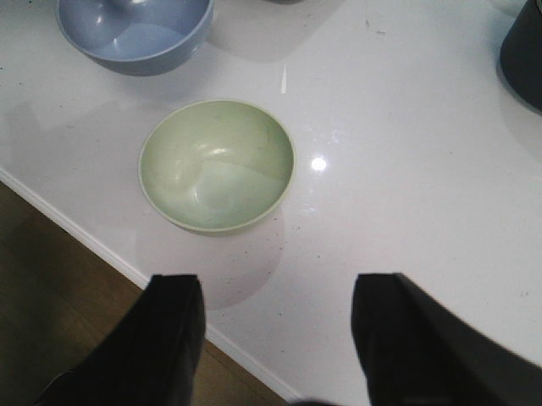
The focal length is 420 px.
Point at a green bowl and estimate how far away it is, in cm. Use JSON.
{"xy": [217, 160], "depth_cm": 39.9}
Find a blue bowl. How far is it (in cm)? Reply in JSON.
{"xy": [134, 37], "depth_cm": 47.2}
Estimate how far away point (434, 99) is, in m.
0.461
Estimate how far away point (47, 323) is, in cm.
107.2
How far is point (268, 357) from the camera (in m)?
0.334
